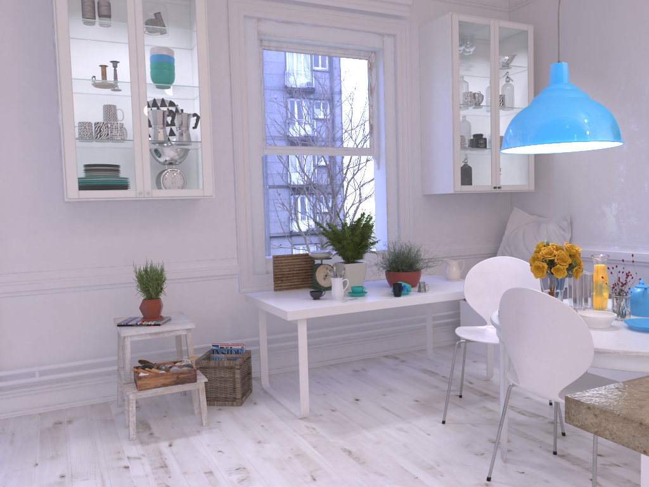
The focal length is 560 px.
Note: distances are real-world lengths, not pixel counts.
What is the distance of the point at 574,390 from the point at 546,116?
1.21 meters

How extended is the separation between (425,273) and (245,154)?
1.76 metres

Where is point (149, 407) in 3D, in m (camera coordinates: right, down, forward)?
(-1.05, 0.98, 3.35)

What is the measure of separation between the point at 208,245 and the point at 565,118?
7.61ft

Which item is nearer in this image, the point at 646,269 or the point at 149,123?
the point at 149,123

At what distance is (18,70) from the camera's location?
3.25 metres

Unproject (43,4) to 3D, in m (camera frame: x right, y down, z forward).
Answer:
(-1.65, -1.40, 3.29)

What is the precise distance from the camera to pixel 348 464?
253cm

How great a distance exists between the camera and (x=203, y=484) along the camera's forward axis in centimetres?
238

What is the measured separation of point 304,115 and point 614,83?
2220mm

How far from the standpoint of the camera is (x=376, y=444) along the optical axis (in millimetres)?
2738

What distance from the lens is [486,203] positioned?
482 centimetres

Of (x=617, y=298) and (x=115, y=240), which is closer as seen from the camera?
(x=617, y=298)

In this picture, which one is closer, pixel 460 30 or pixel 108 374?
pixel 108 374

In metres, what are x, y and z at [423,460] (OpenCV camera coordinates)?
(0.45, 0.98, 2.55)

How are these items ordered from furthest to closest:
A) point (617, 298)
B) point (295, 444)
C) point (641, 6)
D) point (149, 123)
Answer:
point (641, 6), point (149, 123), point (295, 444), point (617, 298)

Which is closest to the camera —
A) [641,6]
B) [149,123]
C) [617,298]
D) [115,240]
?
[617,298]

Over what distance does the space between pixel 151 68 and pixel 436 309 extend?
284 centimetres

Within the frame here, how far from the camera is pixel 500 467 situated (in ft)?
8.06

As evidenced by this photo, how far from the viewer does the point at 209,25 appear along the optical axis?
3.72 meters

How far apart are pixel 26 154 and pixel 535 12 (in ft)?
12.9

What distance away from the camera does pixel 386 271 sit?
3684mm

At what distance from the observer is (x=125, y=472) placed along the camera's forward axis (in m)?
2.52
